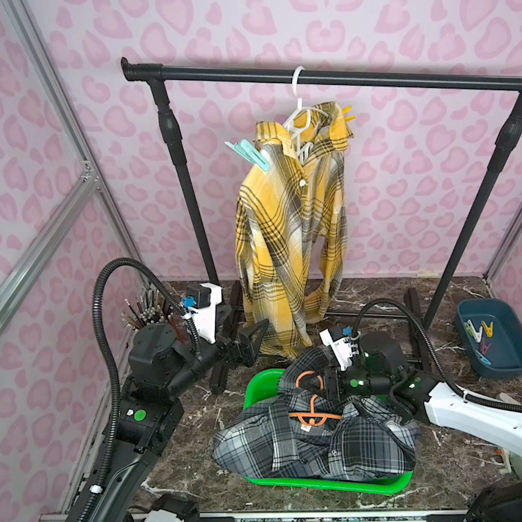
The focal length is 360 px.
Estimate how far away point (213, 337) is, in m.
0.578
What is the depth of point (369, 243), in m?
1.180
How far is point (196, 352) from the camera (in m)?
0.553
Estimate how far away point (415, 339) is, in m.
1.037
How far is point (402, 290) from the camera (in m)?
1.200
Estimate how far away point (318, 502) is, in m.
0.800
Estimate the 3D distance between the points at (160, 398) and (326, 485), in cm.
39.7
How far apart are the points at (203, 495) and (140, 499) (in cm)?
14.2
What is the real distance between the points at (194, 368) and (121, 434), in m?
0.134
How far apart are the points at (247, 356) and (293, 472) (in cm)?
29.8
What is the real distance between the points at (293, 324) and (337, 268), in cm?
25.6
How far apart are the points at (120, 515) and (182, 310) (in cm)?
27.3
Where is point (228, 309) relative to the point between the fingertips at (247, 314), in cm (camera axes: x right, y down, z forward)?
-4.0, -1.0, 2.1
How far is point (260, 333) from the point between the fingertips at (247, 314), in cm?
5.9
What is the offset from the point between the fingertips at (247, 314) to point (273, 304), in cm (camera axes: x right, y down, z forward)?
4.4, -1.9, 5.3
